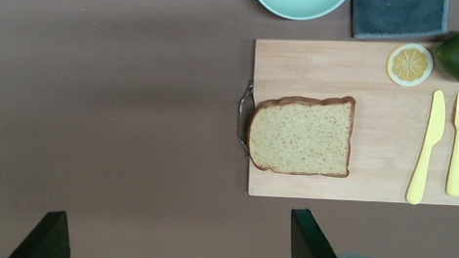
Q: To move the cutting board near [311, 68] farther from the middle of the picture, which way would it have to go, right or left?
A: right
Q: If this photo were rotated a quarter turn clockwise, which part would the cutting board near [311, 68] end up in, bottom or top?
A: bottom
